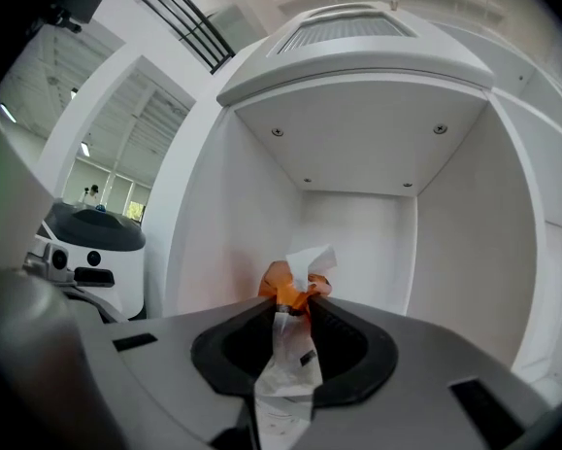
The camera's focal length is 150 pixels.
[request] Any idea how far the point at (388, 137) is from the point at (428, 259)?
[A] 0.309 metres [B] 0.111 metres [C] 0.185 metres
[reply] C
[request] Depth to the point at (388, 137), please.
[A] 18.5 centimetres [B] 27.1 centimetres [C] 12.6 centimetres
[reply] C
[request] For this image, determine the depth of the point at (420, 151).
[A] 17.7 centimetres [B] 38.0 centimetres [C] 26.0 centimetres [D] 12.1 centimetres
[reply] D
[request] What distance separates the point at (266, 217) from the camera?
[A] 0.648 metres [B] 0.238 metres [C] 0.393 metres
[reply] B
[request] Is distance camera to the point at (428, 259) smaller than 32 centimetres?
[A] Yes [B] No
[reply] A
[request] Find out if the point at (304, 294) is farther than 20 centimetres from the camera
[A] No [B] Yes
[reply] A
